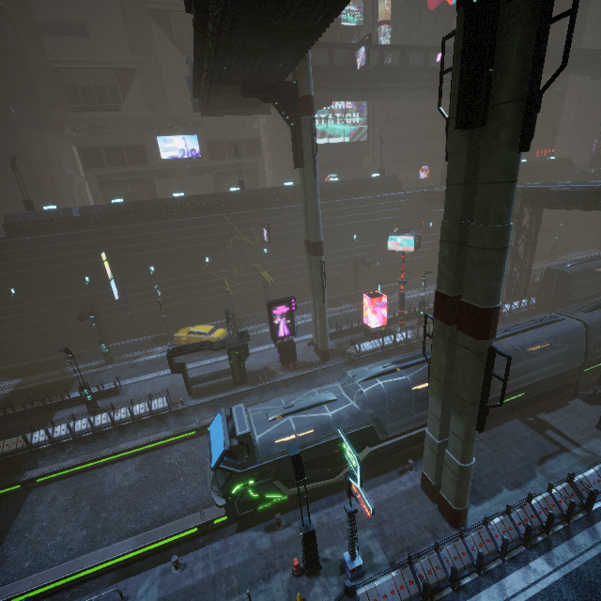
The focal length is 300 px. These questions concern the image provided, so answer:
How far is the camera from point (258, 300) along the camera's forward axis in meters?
36.7

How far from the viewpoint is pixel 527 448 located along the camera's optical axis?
52.6 feet

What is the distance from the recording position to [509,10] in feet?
22.4

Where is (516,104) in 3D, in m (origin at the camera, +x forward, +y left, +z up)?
(7.20, -5.19, 4.69)

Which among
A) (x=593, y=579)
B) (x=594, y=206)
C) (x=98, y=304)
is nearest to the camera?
(x=593, y=579)

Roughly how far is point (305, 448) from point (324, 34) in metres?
49.9

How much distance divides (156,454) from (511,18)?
2493cm

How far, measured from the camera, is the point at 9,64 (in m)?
35.8

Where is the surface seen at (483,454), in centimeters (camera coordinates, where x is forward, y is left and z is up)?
(1598, -971, -816)

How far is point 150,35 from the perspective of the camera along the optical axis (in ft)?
122

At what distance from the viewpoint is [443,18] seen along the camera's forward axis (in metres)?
44.8

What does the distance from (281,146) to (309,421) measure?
148 feet

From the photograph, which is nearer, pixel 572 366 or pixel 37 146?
pixel 572 366

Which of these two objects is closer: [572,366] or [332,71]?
[572,366]

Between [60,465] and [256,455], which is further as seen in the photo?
[60,465]

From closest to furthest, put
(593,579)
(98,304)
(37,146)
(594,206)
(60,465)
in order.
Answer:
(593,579)
(60,465)
(594,206)
(98,304)
(37,146)

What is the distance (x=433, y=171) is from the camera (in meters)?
50.8

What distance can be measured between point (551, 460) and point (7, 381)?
1617 inches

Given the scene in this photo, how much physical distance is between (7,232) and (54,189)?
20937 millimetres

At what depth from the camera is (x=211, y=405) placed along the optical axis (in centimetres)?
2216

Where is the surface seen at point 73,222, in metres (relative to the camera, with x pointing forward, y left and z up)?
(28.70, 21.66, 7.49)

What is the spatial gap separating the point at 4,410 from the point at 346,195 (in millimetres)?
37066

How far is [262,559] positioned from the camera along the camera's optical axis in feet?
40.7
